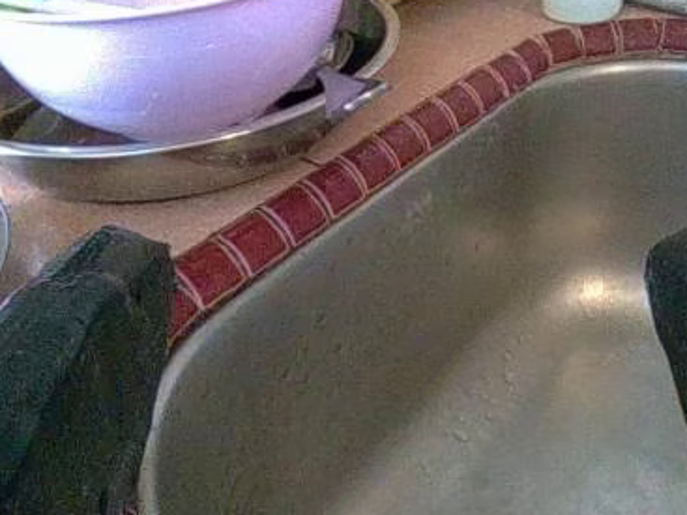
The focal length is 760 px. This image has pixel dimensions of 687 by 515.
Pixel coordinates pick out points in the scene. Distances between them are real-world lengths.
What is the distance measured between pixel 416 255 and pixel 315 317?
5.5 centimetres

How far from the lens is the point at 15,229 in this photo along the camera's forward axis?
0.240 m

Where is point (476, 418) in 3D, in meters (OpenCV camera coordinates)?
(0.057, 0.069, 0.331)

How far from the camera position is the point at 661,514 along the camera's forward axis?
0.992 ft

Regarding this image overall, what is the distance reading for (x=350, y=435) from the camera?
0.933 feet

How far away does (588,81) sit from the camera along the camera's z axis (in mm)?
313

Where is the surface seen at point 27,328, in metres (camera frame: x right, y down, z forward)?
(-0.029, 0.006, 0.071)

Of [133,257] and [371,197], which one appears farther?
[371,197]

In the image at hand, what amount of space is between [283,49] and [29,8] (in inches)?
3.07

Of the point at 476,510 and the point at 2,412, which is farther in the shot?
the point at 476,510

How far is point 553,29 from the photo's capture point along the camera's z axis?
1.092 feet

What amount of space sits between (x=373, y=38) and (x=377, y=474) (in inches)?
6.61

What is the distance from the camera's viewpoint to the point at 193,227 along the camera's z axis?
9.30 inches

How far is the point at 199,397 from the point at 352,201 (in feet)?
0.269

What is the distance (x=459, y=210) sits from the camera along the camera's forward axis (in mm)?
299

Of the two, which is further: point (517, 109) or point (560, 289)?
point (560, 289)

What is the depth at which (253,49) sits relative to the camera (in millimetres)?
232

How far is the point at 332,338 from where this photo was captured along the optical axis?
0.260 meters

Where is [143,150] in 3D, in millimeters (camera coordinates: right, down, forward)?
(-59, -32, 221)

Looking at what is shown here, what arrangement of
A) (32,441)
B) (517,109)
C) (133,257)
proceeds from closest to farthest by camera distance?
(32,441) → (133,257) → (517,109)

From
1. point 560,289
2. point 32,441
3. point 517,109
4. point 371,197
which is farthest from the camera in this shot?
point 560,289

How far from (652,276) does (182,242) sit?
6.30 inches

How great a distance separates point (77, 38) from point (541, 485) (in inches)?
9.62
